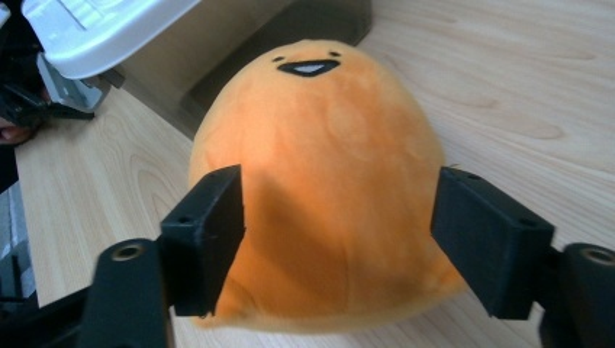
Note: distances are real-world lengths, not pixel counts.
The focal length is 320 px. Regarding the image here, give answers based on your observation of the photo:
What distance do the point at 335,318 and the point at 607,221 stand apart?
0.146 metres

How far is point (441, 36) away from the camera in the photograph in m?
0.257

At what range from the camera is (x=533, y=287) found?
6.9 cm

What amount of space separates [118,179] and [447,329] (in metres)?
0.303

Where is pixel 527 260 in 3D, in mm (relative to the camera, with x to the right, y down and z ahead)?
(47, 19, 67)

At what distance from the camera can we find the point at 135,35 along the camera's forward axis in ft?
0.501

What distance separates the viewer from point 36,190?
343mm

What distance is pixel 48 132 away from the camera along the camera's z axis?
1.314ft

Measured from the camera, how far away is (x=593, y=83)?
19.6 cm

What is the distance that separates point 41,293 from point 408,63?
361mm

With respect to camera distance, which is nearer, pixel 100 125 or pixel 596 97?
pixel 596 97

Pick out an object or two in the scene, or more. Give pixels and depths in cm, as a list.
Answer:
- plush [319,161]: 13.2 cm

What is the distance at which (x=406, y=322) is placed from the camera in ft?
0.544

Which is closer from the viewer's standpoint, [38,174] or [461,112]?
[461,112]

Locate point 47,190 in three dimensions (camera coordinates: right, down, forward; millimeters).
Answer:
(-280, 18, 337)

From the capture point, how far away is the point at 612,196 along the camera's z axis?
0.535ft

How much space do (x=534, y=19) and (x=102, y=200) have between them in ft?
1.302

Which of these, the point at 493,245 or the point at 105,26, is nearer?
the point at 493,245
